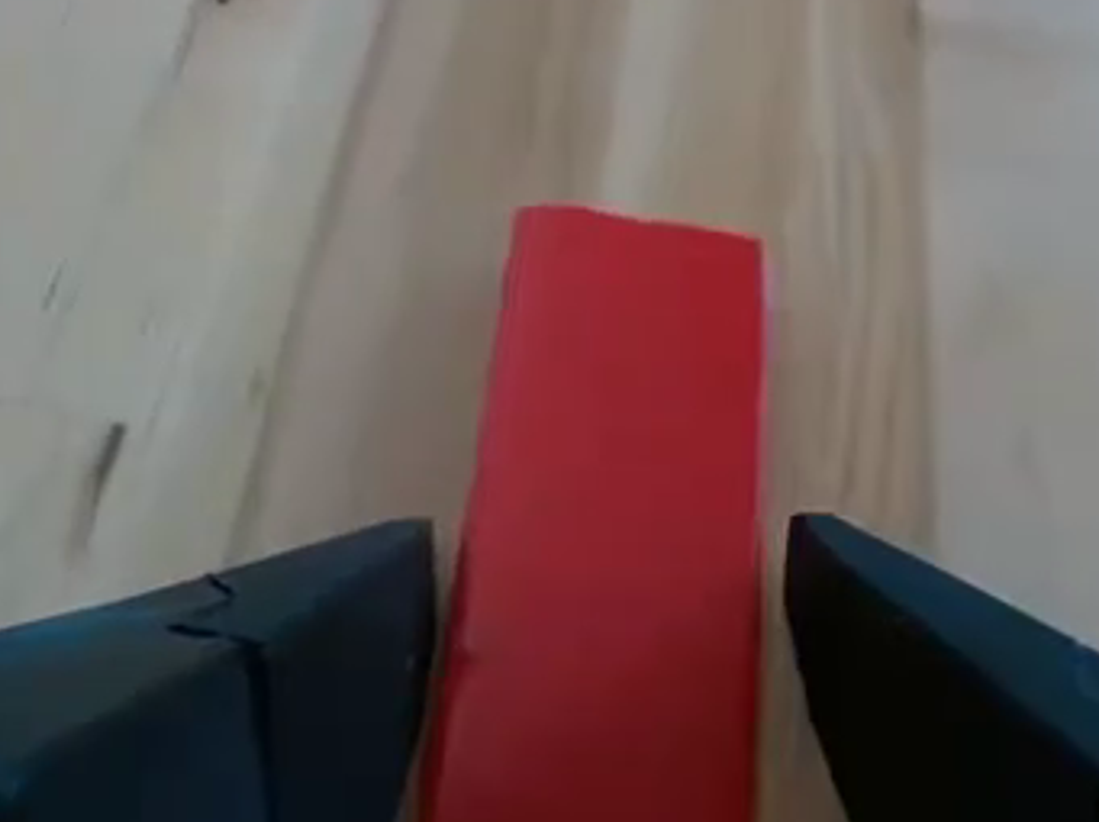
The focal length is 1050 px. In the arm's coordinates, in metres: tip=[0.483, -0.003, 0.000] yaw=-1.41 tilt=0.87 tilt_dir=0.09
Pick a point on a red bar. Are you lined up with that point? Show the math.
Red bar: at (613, 440)
Spot straight below the gripper: (603, 566)
Gap right in the picture ≈ 0.000 m
Gap up in the picture ≈ 0.009 m
Picture right, in the arm's axes = (cos(yaw), sin(yaw)) = (cos(-1.41), sin(-1.41)) = (0.160, -0.987)
Picture up, in the arm's axes = (-sin(yaw), cos(yaw)) = (0.987, 0.160)
Move = gap right * picture right + gap up * picture up = 0.000 * (0.160, -0.987) + 0.009 * (0.987, 0.160) = (0.009, 0.001) m
Target = tip + move = (0.483, -0.003) + (0.009, 0.001) = (0.492, -0.002) m
Length of the move = sqrt(0.009^2 + 0.001^2) = 0.009 m
Lined up (within 0.02 m)? 0.009 < 0.02, so yes
